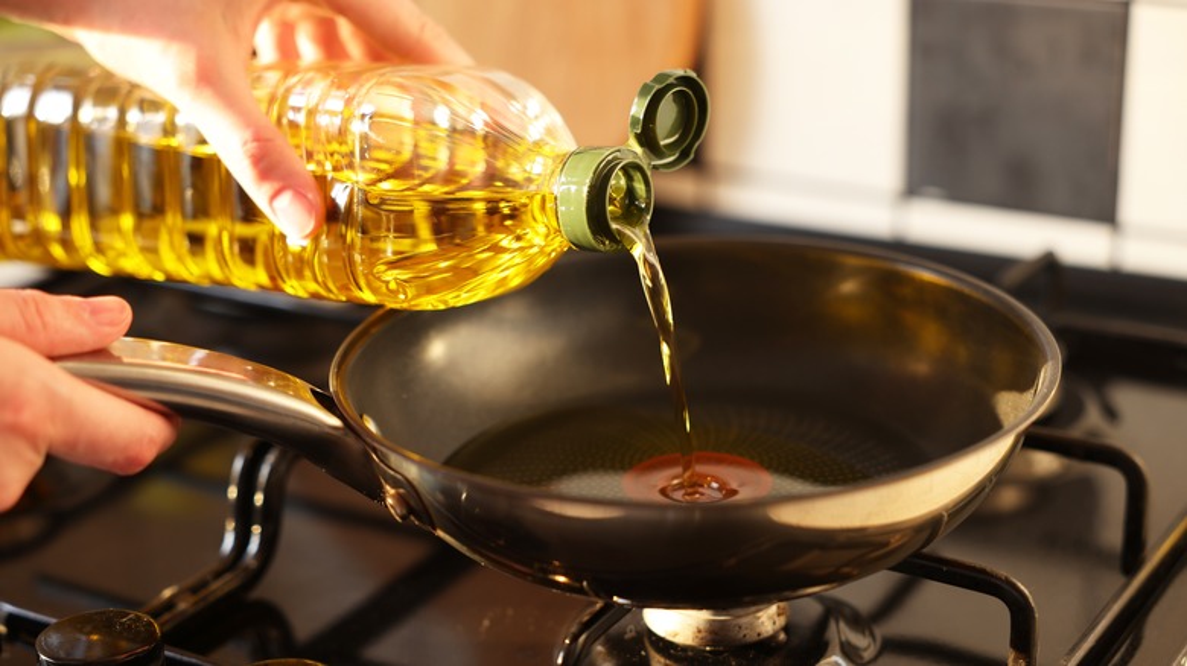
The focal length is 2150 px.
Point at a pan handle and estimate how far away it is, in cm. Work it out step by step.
Position in the image: (233, 402)
Endpoints: (57, 359), (373, 459)
Apparent size = √((373 - 57)² + (459 - 359)²) = 331 px
Physical size ≈ 10.0 cm
Distance = focal length · physical size / apparent size = 2150 · 10.0 / 331 = 65.0 cm
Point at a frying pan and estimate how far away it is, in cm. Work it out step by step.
Position in the image: (586, 382)
Endpoints: (69, 367), (1050, 397)
Apparent size = √((1050 - 69)² + (397 - 367)²) = 981 px
Physical size ≈ 33.6 cm
Distance = focal length · physical size / apparent size = 2150 · 33.6 / 981 = 73.6 cm
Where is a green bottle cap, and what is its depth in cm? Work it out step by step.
Position in the image: (630, 166)
Endpoints: (568, 239), (699, 79)
Apparent size = √((699 - 568)² + (239 - 79)²) = 207 px
Physical size ≈ 6.6 cm
Distance = focal length · physical size / apparent size = 2150 · 6.6 / 207 = 68.6 cm
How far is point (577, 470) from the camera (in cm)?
73.2
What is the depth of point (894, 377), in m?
0.76
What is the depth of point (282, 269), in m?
0.76
